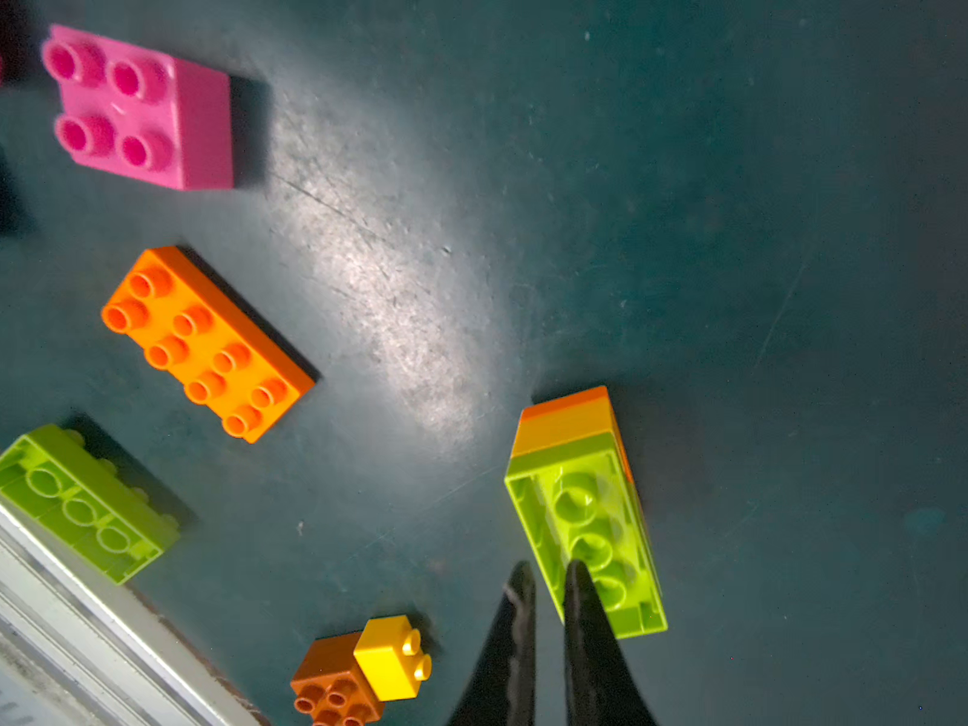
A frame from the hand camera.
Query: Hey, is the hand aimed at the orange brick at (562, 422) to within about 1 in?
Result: yes
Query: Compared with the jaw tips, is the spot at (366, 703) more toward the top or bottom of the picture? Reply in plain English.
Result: The spot at (366, 703) is nearer the bottom of the picture than the jaw tips.
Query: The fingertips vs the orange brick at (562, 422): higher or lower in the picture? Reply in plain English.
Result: In the picture, the fingertips appear lower than the orange brick at (562, 422).
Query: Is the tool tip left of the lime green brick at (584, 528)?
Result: yes
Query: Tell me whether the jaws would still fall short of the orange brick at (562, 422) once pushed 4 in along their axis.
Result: no
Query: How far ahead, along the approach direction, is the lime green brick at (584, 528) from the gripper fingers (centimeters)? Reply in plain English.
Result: Along the tool axis, the lime green brick at (584, 528) sits beyond the tool tip by 2.3 cm.
